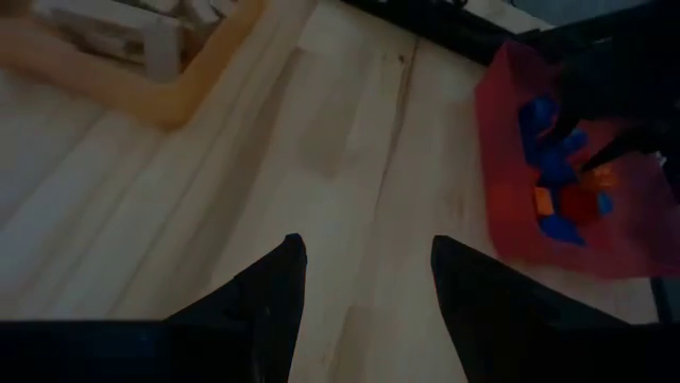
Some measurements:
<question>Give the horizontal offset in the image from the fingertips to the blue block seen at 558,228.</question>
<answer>199 millimeters to the right.</answer>
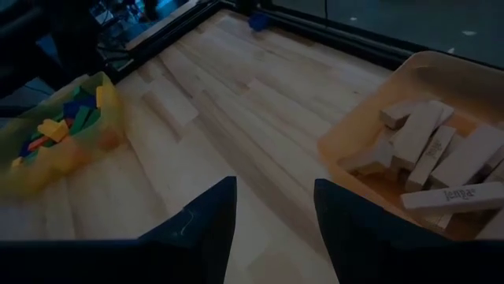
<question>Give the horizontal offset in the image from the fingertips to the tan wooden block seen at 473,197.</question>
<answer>168 millimeters to the right.</answer>
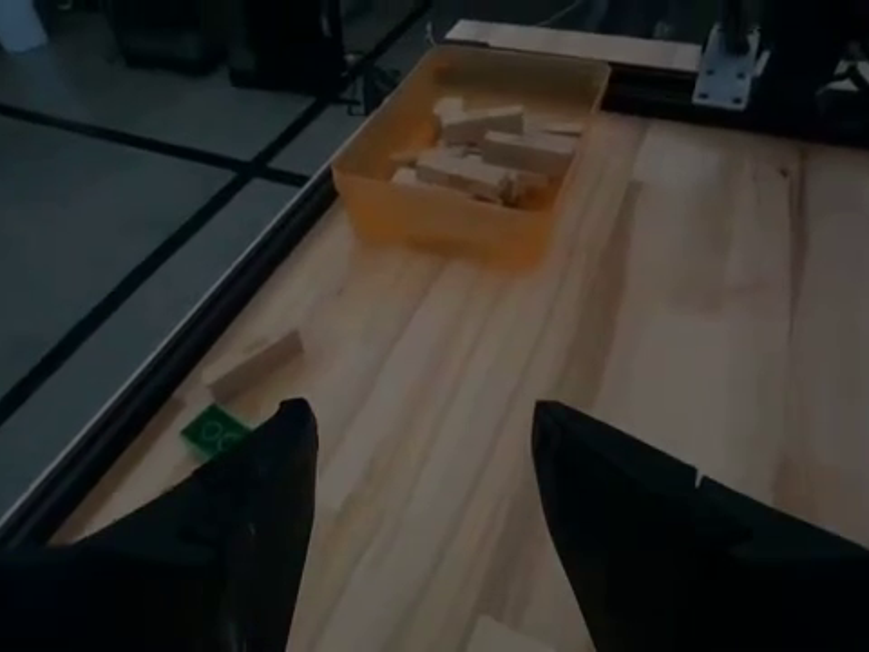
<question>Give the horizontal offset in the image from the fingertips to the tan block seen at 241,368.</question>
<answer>108 millimeters to the left.</answer>
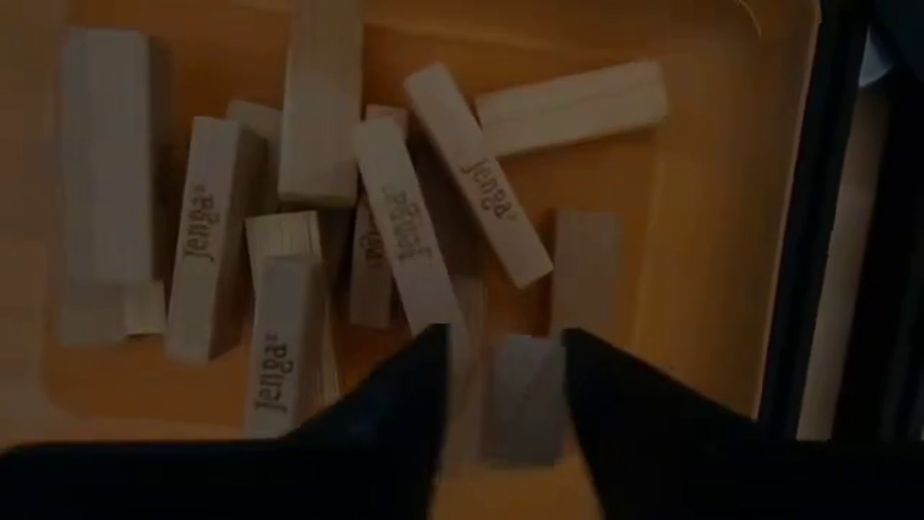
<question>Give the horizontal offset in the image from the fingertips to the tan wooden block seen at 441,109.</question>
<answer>19 millimeters to the left.</answer>
